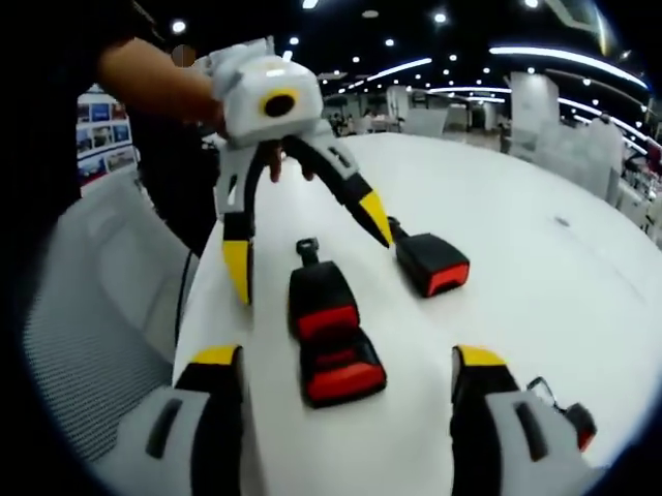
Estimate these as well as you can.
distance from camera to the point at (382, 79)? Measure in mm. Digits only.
4560
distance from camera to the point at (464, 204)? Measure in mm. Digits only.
331
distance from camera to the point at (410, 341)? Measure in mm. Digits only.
150
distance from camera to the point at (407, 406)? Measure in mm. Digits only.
109
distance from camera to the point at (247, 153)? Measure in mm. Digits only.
158
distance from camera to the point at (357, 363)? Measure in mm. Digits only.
113
